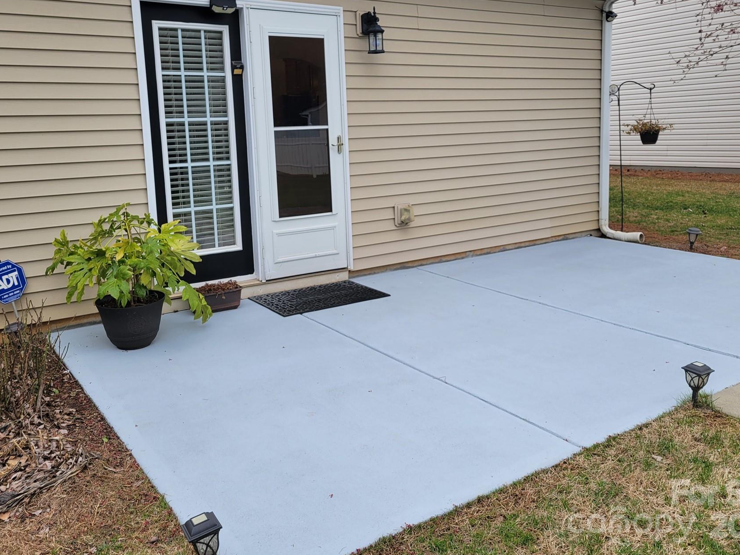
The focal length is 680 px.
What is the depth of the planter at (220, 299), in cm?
493.1
